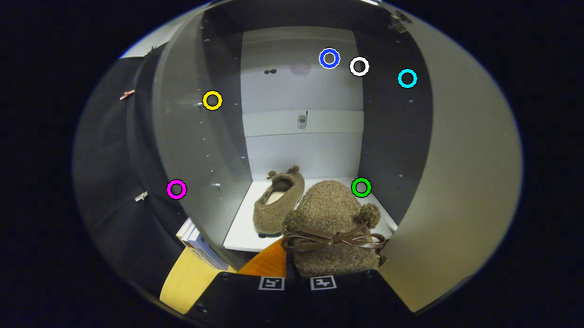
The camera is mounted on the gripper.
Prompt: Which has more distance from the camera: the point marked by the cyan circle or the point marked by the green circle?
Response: point marked by the green circle

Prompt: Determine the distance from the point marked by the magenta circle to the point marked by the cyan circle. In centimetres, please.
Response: 40.2

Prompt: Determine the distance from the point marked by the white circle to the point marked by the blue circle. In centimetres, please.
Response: 9.3

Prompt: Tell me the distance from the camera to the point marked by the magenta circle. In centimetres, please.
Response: 15.1

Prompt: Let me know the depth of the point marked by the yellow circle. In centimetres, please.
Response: 24.8

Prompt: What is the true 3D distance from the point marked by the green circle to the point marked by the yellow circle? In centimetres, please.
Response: 44.7

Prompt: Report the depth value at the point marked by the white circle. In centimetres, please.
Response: 33.3

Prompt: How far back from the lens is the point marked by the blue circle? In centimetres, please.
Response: 33.4

